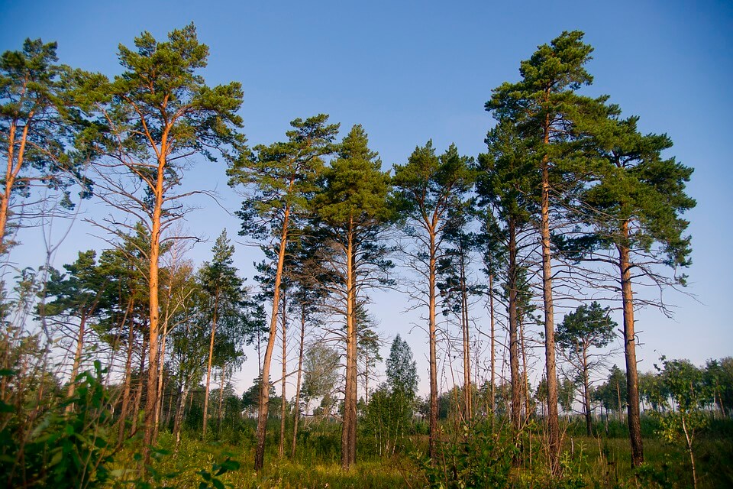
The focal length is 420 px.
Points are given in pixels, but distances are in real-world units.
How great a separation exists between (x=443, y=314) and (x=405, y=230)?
451 cm

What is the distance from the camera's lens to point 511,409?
16.7ft

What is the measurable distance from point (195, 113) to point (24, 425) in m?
10.8

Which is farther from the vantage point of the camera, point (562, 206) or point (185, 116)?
point (562, 206)

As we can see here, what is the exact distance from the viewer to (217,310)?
27250 millimetres

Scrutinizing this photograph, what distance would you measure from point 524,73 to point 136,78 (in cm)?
1253

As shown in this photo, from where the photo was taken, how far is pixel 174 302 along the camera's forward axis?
59.6 ft

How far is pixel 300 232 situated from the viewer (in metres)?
16.7

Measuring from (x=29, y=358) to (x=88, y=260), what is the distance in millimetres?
25010

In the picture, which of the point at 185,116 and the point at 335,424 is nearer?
the point at 185,116

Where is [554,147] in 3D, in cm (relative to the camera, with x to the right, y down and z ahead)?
(593, -307, 1322)

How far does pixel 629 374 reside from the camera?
13422 millimetres

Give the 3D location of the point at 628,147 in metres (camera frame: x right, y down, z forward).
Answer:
(8.99, -3.32, 14.42)

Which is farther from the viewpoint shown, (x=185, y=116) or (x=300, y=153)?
(x=300, y=153)

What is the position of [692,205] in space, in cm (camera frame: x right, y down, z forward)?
(1131, -136, 1454)

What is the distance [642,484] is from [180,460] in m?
7.83

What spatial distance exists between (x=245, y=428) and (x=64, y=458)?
1099 inches

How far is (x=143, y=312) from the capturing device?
69.7 ft

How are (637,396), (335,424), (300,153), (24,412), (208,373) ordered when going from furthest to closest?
1. (335,424)
2. (208,373)
3. (300,153)
4. (637,396)
5. (24,412)

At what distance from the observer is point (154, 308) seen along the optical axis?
9727 mm

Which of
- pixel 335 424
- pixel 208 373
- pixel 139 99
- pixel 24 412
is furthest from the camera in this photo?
pixel 335 424

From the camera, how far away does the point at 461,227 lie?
57.9ft

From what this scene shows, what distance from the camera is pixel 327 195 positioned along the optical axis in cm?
1695
